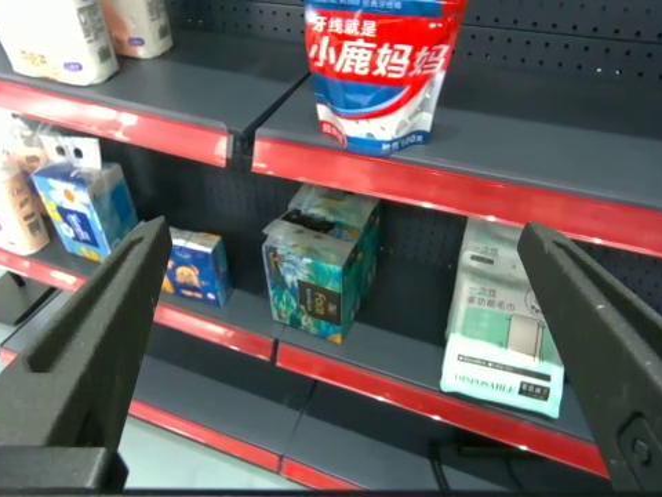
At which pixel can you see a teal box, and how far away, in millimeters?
(317, 262), 655 millimeters

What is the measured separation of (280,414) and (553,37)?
2.865 ft

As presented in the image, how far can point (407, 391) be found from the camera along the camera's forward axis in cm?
70.9

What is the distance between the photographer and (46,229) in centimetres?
88.3

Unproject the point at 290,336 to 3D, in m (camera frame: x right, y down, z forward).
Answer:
(-0.069, 0.150, 0.767)

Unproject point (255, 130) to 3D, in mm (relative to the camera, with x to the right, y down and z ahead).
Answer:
(-85, -133, 512)

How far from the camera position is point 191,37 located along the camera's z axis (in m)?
0.727

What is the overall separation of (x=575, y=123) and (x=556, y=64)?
155mm

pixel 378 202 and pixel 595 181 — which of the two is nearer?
pixel 595 181

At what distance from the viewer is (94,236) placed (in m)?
0.810

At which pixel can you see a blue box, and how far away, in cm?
(80,207), 77.3 cm

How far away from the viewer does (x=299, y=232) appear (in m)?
0.676

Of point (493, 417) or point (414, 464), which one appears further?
point (414, 464)

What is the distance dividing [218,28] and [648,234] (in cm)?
67.4

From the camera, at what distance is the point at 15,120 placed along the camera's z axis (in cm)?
77.6

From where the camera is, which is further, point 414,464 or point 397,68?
point 414,464

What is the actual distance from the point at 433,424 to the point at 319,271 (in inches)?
22.70

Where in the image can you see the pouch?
(377,69)

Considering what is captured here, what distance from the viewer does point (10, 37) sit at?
566mm

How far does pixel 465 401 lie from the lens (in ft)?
2.269

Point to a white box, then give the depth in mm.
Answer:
[506, 332], 705 mm
